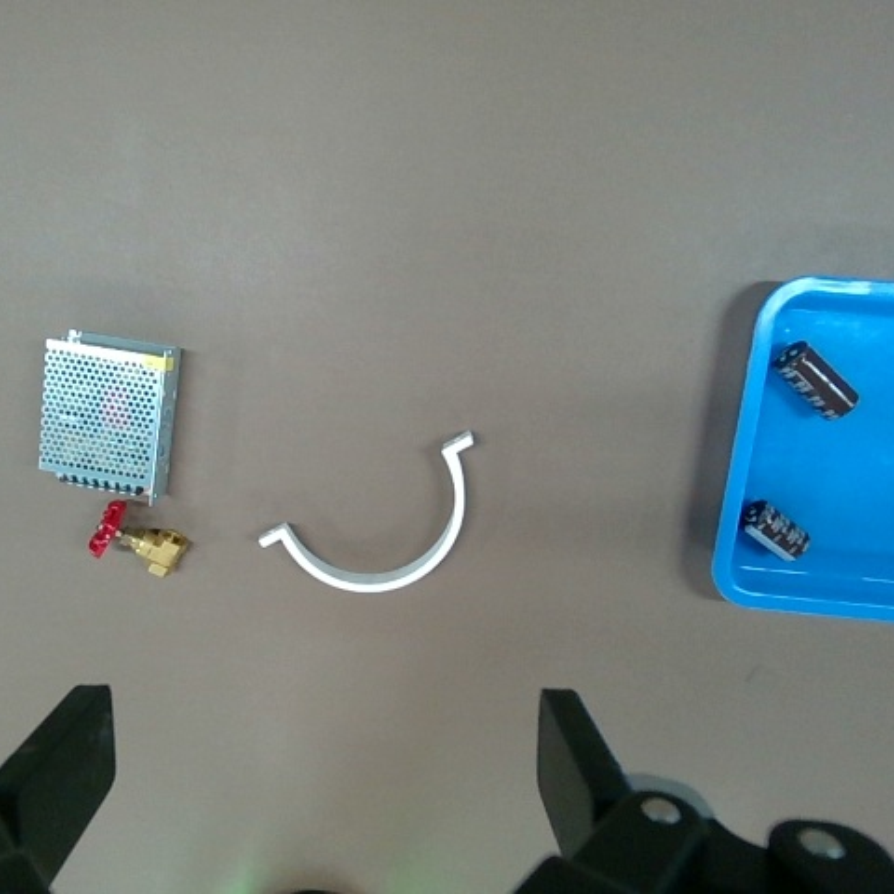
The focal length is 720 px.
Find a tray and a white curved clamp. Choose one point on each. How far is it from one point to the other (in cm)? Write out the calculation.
Tray: pixel (863, 479), depth ~ 58.6 cm
White curved clamp: pixel (354, 582), depth ~ 61.7 cm
Offset in the image plane ~ 42.6 cm
Depth offset = 61.7 - 58.6 = 3.1 cm
Distance = sqrt(offset in the image plane**2 + depth offset**2) = sqrt(42.6**2 + 3.1**2) = 42.7 cm
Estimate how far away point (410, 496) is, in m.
0.617
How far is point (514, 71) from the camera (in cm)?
54.5
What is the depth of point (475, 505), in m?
0.615
